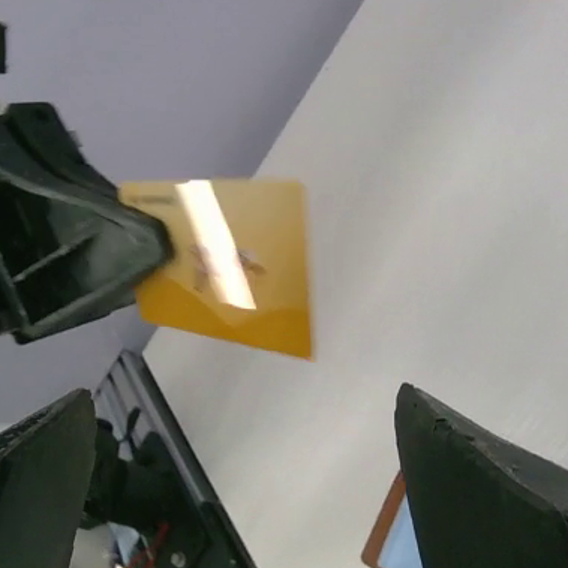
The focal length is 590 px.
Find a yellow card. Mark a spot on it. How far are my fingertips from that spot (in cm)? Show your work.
Where the fingertips would meet: pixel (247, 399), depth ≈ 14.9 cm
Yellow card: pixel (234, 285), depth ≈ 18.8 cm
Forward = object depth - fingertip depth = 18.8 - 14.9 = 3.9 cm
Right of the fingertips ≈ -0.5 cm
Down from the fingertips ≈ -3.1 cm
Total distance = sqrt(forward^2 + right^2 + down^2) = sqrt(3.9^2 + (-0.5)^2 + (-3.1)^2) = 5.0 cm
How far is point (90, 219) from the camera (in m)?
0.221
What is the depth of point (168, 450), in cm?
64.2
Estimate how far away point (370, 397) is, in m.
0.465
